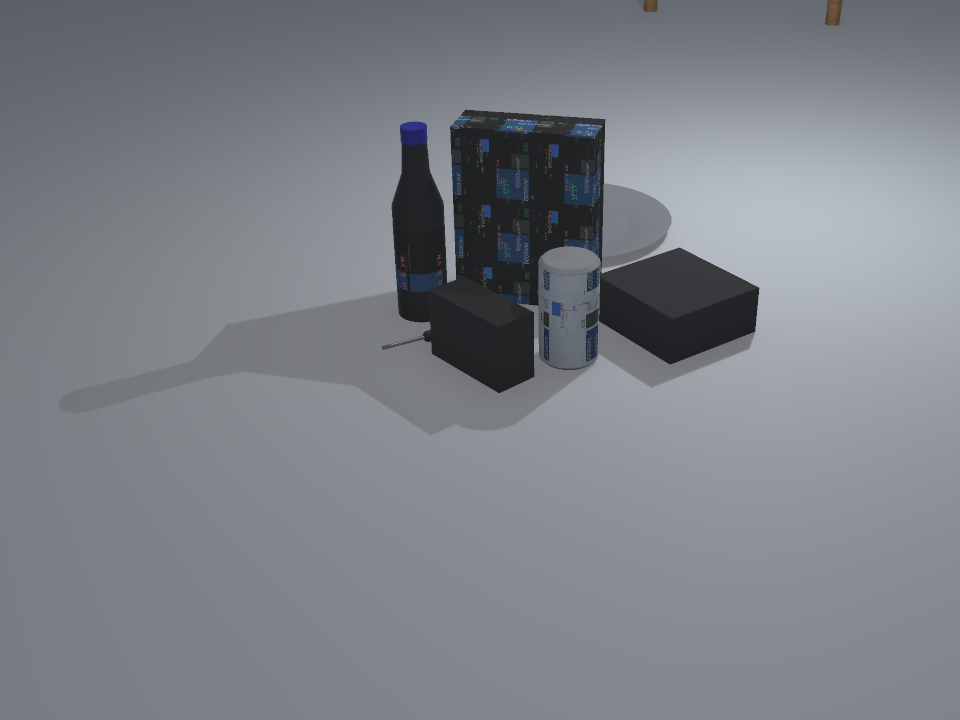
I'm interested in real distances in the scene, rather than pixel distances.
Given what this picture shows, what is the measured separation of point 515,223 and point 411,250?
128mm

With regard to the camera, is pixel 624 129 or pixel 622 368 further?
pixel 624 129

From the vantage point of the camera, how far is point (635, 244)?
1.622 m

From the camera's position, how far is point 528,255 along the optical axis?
4.847 feet

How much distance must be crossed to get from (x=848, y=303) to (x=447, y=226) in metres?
0.547

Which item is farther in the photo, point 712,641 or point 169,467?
point 169,467

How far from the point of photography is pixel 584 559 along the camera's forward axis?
1.091 meters

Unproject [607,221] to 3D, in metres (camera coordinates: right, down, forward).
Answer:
(0.174, -0.189, 1.709)

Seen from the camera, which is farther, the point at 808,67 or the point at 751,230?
the point at 808,67

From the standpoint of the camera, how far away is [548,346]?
4.479 feet

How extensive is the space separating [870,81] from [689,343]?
3.505 ft

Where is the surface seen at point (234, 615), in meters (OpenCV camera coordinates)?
(-0.204, 0.212, 1.040)

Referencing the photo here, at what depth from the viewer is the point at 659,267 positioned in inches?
57.43

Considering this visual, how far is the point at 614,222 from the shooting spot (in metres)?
1.706

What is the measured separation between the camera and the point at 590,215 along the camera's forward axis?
143.0cm

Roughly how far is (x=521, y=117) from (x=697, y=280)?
0.904 ft

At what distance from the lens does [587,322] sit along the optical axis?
4.415ft
